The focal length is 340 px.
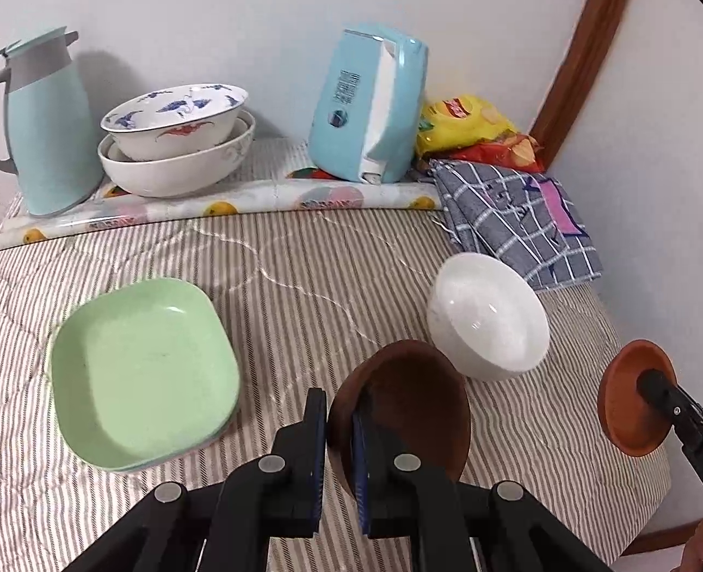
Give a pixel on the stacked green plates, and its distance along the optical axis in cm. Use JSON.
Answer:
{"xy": [141, 371], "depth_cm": 21.5}

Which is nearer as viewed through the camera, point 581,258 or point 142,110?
point 142,110

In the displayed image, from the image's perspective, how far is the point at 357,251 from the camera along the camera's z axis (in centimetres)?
35.7

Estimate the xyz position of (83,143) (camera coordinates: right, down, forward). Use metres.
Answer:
(-0.327, -0.188, 0.289)

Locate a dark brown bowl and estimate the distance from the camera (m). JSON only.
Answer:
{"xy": [408, 408], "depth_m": 0.134}

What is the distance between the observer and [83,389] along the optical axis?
18.5cm

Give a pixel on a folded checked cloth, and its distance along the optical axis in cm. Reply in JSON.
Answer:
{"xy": [515, 218], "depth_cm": 40.6}

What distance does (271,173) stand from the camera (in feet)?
1.369

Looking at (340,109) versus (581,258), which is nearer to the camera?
(340,109)

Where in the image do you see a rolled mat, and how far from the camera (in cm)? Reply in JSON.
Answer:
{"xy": [210, 206], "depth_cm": 33.1}

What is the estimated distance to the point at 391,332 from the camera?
0.302 m

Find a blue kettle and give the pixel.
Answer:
(53, 136)

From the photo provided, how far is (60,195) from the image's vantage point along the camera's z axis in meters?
0.289

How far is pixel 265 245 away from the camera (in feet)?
1.100

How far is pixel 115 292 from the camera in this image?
22.0cm

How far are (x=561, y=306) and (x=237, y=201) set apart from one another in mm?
425

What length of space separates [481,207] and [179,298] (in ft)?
1.072

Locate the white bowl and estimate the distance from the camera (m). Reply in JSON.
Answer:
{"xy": [487, 316], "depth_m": 0.314}

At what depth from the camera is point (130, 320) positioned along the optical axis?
231 mm

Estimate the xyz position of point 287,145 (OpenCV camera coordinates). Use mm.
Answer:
(-96, -216, 474)

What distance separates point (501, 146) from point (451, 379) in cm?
45.3

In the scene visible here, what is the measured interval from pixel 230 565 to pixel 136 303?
0.813 ft

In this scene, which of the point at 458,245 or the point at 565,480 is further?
the point at 458,245
